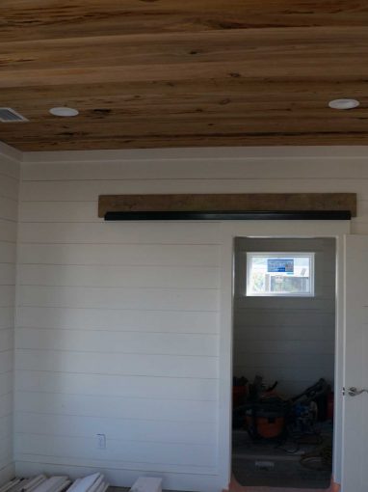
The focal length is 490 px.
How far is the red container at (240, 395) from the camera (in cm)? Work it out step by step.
Endpoints: (235, 385), (235, 408)
True span ≈ 26.7 cm
Span in the image = 408 - 385 = 23 px
Depth = focal length · true span / span in the image = 490 · 26.7 / 23 = 568.8 cm
